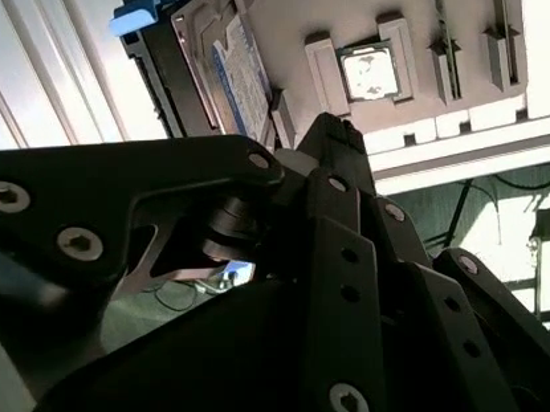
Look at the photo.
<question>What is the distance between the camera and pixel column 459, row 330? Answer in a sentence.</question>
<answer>Pixel column 459, row 330 is at a depth of 0.087 m.</answer>
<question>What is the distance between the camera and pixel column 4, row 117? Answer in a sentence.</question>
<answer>Pixel column 4, row 117 is at a depth of 0.386 m.</answer>
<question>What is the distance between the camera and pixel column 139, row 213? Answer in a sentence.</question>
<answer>Pixel column 139, row 213 is at a depth of 0.092 m.</answer>
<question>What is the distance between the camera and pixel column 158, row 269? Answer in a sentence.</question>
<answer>Pixel column 158, row 269 is at a depth of 0.111 m.</answer>
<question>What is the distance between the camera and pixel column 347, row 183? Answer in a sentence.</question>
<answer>Pixel column 347, row 183 is at a depth of 0.127 m.</answer>
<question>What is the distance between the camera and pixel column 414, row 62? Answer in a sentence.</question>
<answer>Pixel column 414, row 62 is at a depth of 0.329 m.</answer>
